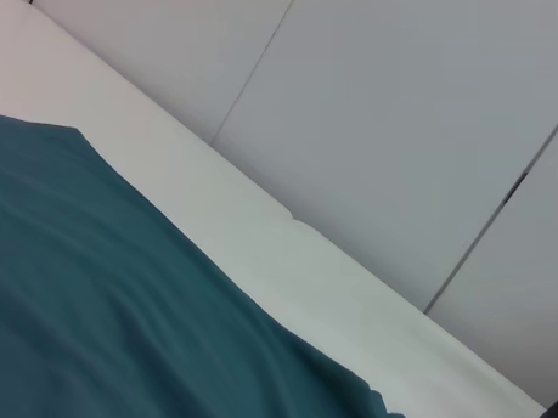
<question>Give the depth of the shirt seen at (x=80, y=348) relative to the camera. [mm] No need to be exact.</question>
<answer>416 mm</answer>
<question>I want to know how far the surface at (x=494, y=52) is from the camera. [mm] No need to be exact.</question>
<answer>870 mm</answer>
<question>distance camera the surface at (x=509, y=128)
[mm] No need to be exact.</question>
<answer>861 mm</answer>
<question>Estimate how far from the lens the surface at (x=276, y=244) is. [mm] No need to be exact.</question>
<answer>795 mm</answer>
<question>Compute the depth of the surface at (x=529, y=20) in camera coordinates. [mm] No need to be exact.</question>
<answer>853 mm</answer>
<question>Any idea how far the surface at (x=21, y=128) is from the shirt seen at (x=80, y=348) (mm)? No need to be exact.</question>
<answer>320 mm</answer>
